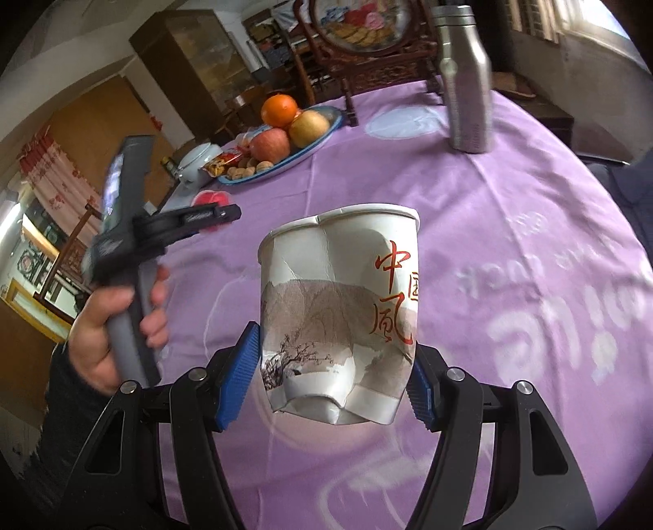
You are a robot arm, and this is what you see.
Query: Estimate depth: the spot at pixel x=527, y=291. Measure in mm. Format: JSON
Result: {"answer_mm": 162}
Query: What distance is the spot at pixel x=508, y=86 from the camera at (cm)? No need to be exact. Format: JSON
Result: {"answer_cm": 75}
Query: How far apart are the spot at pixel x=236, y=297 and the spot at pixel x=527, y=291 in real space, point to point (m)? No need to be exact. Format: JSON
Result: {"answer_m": 0.31}
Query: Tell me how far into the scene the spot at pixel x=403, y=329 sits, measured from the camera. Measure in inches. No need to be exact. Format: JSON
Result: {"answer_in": 3}
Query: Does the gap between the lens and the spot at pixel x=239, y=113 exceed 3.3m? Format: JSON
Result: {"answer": false}
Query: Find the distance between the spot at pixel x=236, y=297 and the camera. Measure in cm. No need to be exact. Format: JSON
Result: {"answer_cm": 29}
